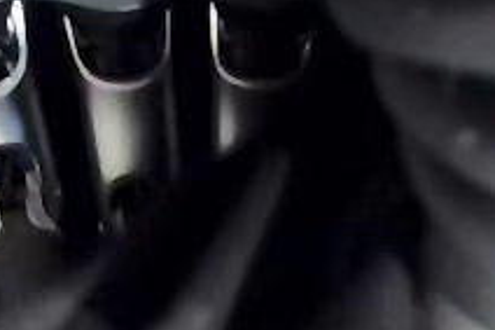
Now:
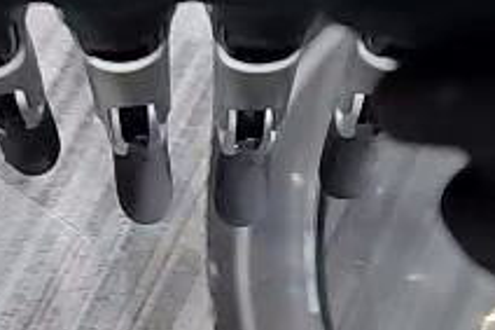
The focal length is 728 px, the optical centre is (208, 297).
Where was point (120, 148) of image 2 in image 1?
moved
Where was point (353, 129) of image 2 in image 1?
moved
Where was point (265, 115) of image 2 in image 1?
moved
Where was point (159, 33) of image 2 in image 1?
on the gripper
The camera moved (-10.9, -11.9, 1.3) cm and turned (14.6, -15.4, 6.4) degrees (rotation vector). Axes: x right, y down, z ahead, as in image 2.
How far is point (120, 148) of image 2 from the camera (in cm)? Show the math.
Same point in image 1: it moved, so can't triangulate
Depth by eye ~ 16.7 cm
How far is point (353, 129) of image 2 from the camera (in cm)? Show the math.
Same point in image 1: it moved, so can't triangulate
Depth by eye ~ 13.7 cm
